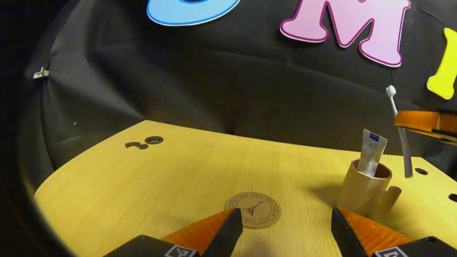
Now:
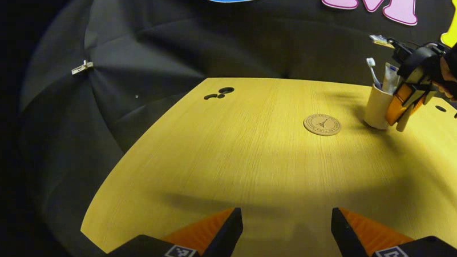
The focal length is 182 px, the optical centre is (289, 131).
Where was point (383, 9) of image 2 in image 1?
[360, 44]
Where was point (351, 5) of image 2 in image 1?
[318, 37]
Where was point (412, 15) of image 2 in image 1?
[395, 53]
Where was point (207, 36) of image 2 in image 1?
[147, 68]
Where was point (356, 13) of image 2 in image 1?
[323, 49]
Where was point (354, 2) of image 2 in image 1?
[322, 33]
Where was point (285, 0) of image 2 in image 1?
[236, 28]
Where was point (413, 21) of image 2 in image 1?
[396, 62]
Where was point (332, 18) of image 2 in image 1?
[290, 55]
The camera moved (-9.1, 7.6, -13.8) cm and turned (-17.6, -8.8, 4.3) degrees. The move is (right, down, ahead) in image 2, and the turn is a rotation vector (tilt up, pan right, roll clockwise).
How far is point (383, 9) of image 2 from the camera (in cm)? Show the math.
Match in image 1: (360, 44)
Lens distortion: too large to triangulate
Depth ≈ 42.5 cm
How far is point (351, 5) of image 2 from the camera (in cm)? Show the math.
Match in image 1: (318, 37)
Lens distortion: too large to triangulate
Depth ≈ 42.9 cm
